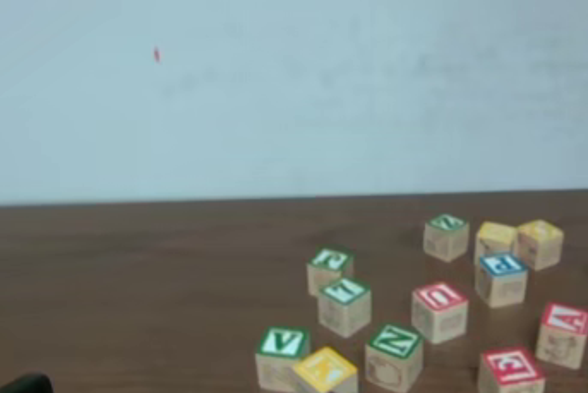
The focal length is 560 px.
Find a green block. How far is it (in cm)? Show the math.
Pixel: (396, 340)
Edge pixels: (376, 333), (416, 348)
Apparent size = √((416 - 376)² + (348 - 333)²) = 43 px
True size ≈ 2.8 cm
Distance = focal length · true size / apparent size = 560 · 2.8 / 43 = 36.5 cm
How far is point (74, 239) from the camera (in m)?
0.583
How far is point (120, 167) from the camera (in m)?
0.642
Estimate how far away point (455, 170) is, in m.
0.631
